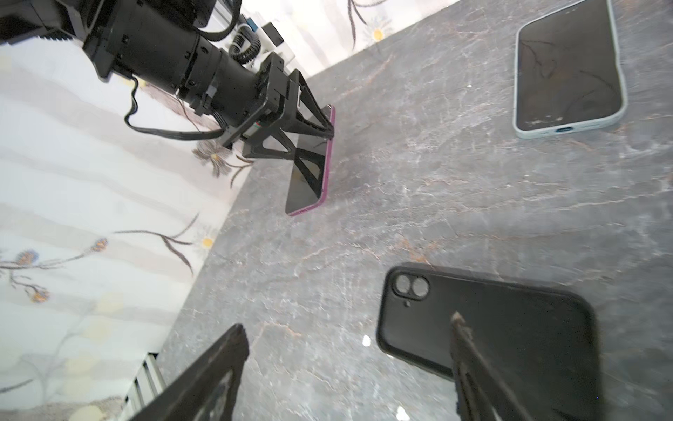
Robot, how far are your fingertips from the black case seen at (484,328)?
148 millimetres.
How far left or right of the fingertips is the pale-rimmed phone?
214 millimetres right.
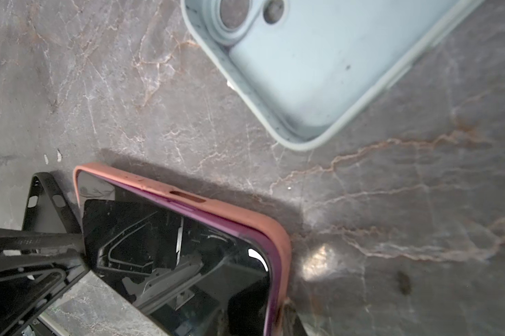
Robot, how far are your fingertips from the pale blue case seen at (327,64)?
93 millimetres.
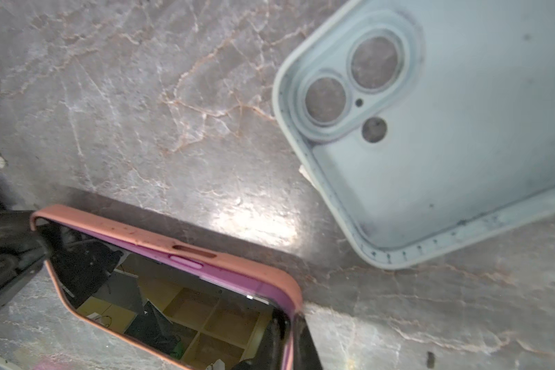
Robot, how far are your fingertips from the phone case seen at (108,226)?
97 millimetres.
